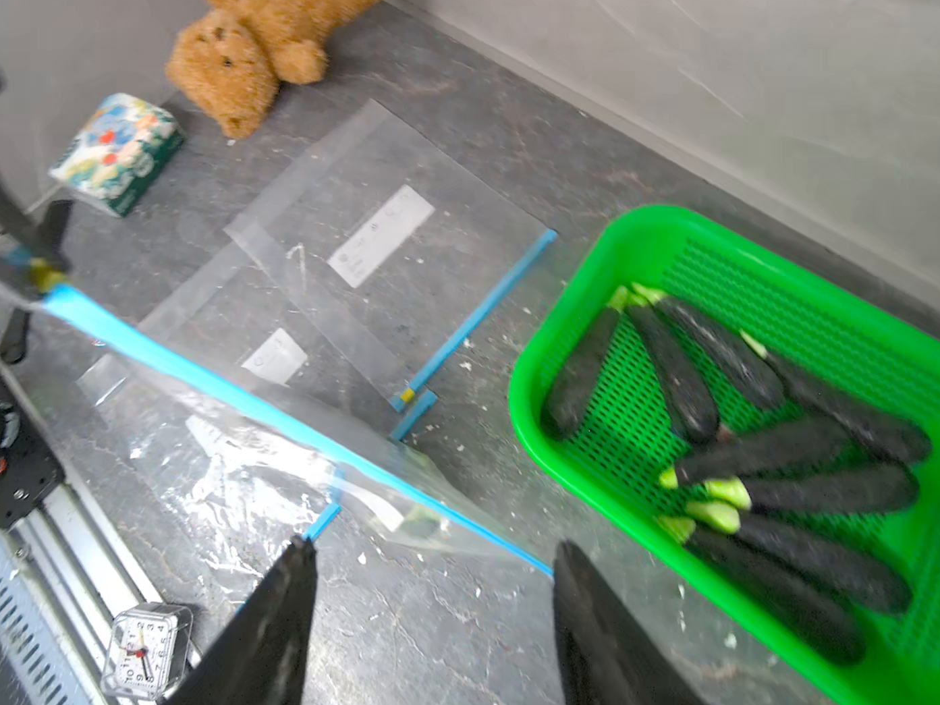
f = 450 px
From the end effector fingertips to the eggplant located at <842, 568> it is 44 centimeters.
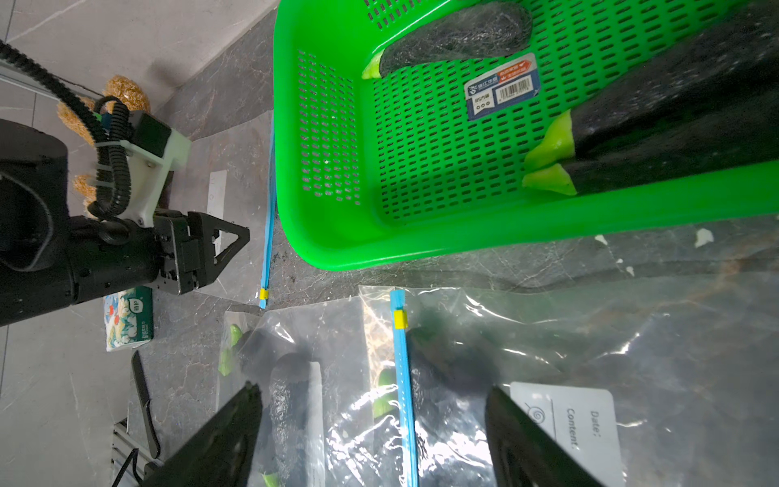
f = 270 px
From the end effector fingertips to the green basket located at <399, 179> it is 21 centimeters.
